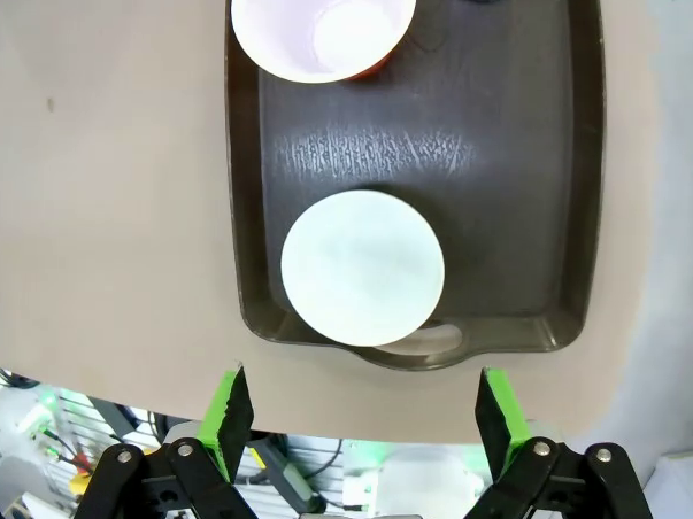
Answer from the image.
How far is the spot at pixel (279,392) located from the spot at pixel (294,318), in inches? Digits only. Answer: 3.6
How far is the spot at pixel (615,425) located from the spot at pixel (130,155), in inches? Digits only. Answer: 71.3
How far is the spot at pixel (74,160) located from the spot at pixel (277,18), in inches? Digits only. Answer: 11.0
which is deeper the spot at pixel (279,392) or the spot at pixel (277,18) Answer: spot at pixel (279,392)
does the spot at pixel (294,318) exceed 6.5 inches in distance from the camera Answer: yep
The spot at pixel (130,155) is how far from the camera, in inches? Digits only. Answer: 13.7
